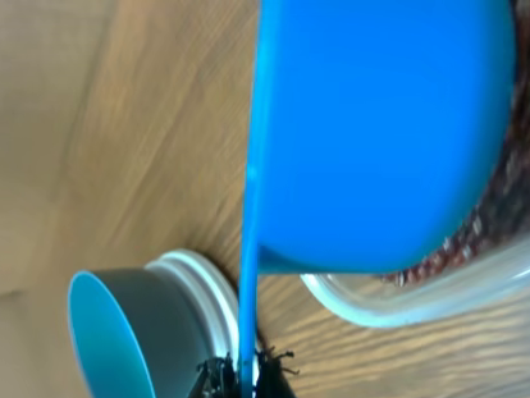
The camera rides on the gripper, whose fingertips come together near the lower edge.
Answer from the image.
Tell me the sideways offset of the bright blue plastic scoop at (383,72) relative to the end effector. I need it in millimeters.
right: 24
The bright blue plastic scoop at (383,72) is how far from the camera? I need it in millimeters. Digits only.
76
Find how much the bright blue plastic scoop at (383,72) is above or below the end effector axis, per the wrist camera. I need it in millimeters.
up: 66
